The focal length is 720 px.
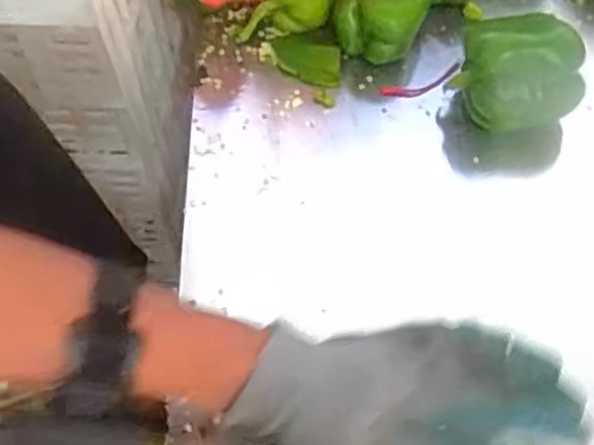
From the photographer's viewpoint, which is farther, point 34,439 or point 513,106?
point 513,106

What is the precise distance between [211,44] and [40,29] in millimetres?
143

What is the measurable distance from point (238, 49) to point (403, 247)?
23.2 cm

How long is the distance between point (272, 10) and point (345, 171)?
15.5cm

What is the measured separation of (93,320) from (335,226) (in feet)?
0.71

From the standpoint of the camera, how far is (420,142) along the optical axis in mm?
573

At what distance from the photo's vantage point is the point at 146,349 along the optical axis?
1.193 feet

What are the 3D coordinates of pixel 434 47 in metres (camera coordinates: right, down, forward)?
(0.119, -0.150, 0.630)

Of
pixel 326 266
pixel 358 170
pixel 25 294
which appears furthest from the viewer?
pixel 358 170

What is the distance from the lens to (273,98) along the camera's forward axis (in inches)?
23.19

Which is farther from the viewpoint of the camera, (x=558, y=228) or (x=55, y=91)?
(x=55, y=91)

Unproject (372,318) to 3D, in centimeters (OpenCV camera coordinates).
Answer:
(5.0, 6.4, 47.2)

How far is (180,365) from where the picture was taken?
36.9 centimetres

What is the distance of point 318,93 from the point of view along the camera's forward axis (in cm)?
59.2

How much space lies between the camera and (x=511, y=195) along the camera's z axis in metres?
0.55

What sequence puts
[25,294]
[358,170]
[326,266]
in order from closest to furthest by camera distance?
1. [25,294]
2. [326,266]
3. [358,170]

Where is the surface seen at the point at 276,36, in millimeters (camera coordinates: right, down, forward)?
(-17, -155, 618)

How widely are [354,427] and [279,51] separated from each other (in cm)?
35.6

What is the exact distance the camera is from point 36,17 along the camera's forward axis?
52.7 centimetres

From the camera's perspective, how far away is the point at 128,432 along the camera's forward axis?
0.68 m

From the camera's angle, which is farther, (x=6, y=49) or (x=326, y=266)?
(x=6, y=49)

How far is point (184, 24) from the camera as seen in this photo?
748 millimetres

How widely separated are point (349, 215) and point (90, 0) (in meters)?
0.23
